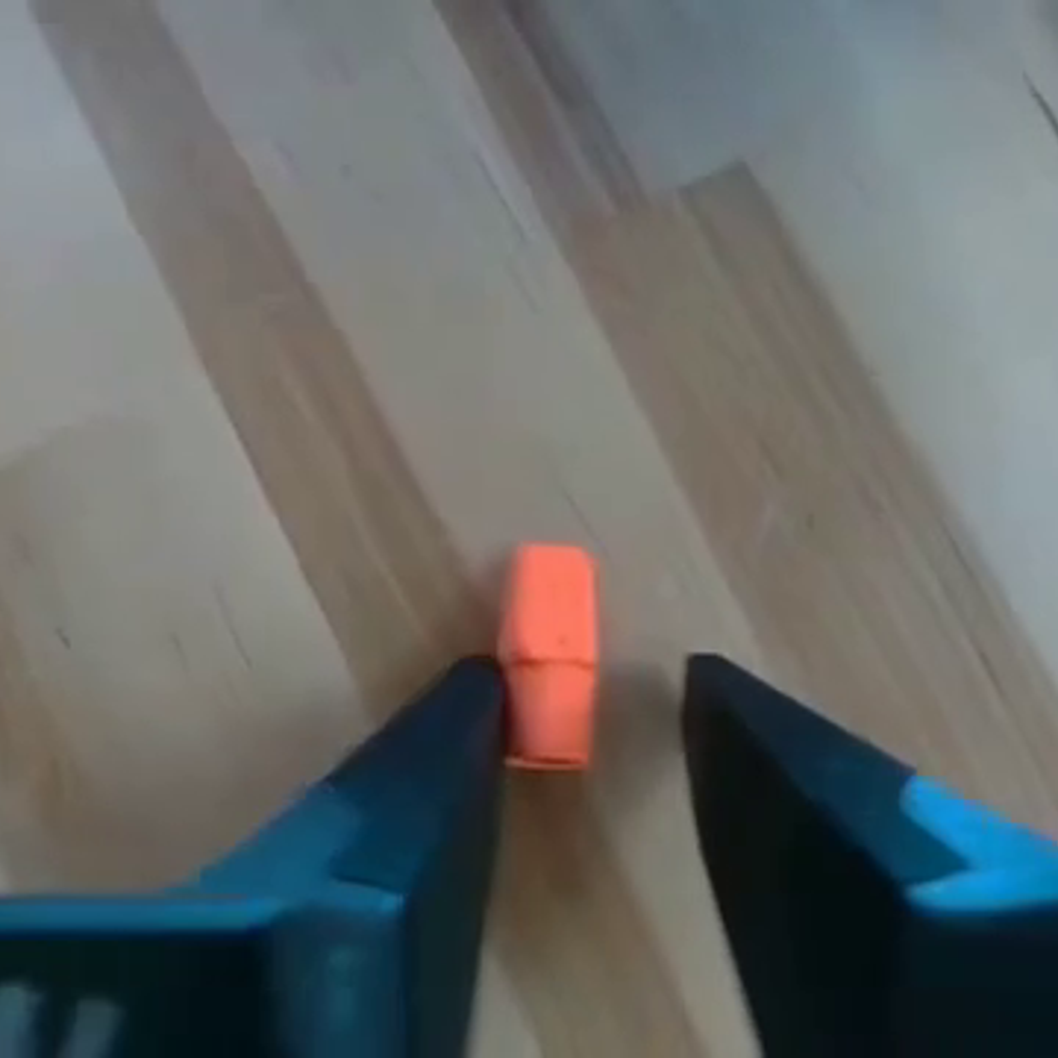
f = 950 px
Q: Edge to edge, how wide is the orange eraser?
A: 1.0 centimetres
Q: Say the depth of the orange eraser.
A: 10.1 centimetres
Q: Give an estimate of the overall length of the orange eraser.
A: 2.4 centimetres
